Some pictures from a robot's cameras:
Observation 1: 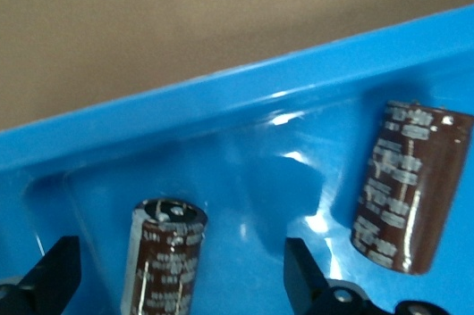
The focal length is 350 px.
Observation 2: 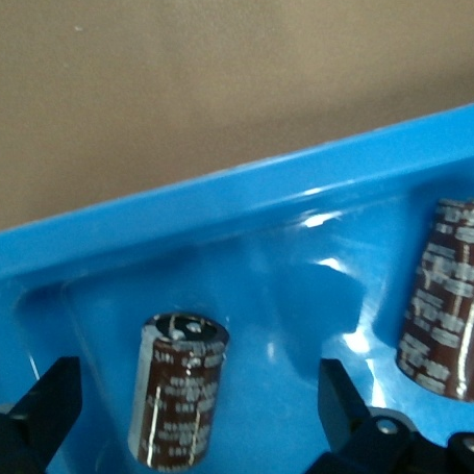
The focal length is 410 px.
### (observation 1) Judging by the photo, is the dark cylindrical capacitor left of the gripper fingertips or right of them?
right

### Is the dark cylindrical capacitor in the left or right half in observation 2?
right

